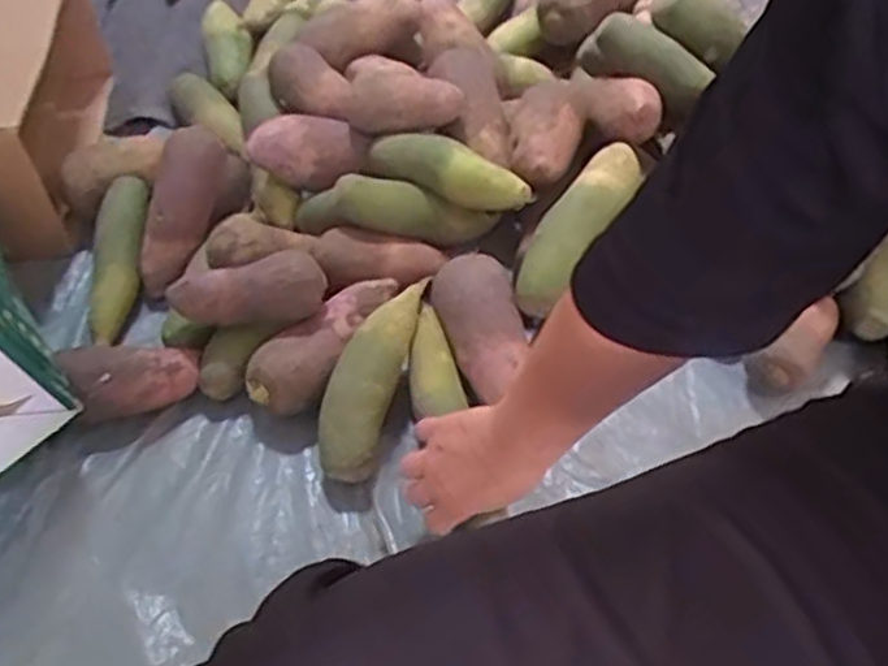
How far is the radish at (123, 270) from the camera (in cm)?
88.7
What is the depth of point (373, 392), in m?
0.725
